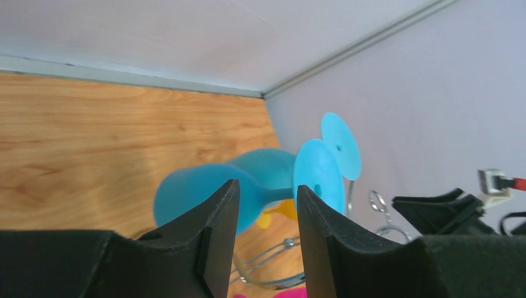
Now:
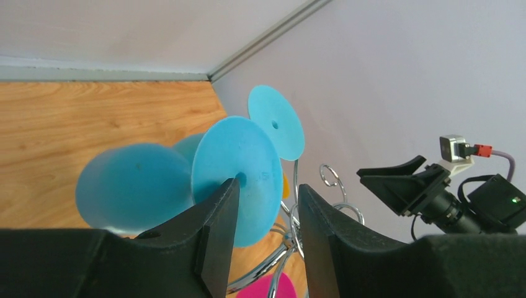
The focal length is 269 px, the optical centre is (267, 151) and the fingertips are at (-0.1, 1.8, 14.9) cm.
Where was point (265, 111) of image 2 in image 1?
[333, 135]
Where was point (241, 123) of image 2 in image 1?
[317, 144]
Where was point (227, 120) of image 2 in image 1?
[310, 141]
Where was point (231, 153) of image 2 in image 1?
[311, 168]
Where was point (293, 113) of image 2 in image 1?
[352, 139]
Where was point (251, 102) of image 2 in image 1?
[323, 126]
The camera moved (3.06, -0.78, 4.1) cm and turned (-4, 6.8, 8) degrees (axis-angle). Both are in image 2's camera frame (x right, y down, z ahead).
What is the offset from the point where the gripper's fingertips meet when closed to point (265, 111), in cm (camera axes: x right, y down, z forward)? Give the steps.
Same point in image 1: (333, 135)
Lens distortion: small
Corrected for the turn = (333, 135) rotated by (4, -6.8, -8) degrees = (296, 110)
Shift in x = 296 - 265 = 31 px
Pixels from centre = 296 - 267 = 29 px
Depth = (focal length · move right - pixels from centre · move ahead) / shift = (269 · 3.06 - 29 · 4.1) / 31 = (823.14 - 118.9) / 31 = 704.24 / 31 = 22.7 cm
Right of the camera = (x - centre x) · depth / focal length = (265 - 267) · 22.7 / 269 = -0.2 cm
Down from the camera = (y - centre y) · depth / focal length = (111 - 151) · 22.7 / 269 = -3.4 cm
From the fingertips = (right, down, depth) - fingertips = (-0.2, -3.4, 22.7) - (-0.1, 1.8, 14.9) = (-0.1, -5.2, 7.8) cm
Between the fingers? no
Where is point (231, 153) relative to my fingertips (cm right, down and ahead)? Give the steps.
Same point in image 1: (311, 168)
Lens distortion: small
Corrected for the turn = (311, 168) rotated by (4, -6.8, -8) degrees = (279, 145)
Shift in x = 279 - 231 = 48 px
Pixels from centre = 279 - 267 = 12 px
Depth = (focal length · move right - pixels from centre · move ahead) / shift = (269 · 3.06 - 12 · 4.1) / 48 = (823.14 - 49.2) / 48 = 773.94 / 48 = 16.1 cm
Right of the camera = (x - centre x) · depth / focal length = (231 - 267) · 16.1 / 269 = -2.2 cm
Down from the camera = (y - centre y) · depth / focal length = (153 - 151) · 16.1 / 269 = 0.1 cm
From the fingertips = (right, down, depth) - fingertips = (-2.2, 0.1, 16.1) - (-0.1, 1.8, 14.9) = (-2.1, -1.7, 1.2) cm
Between the fingers? no
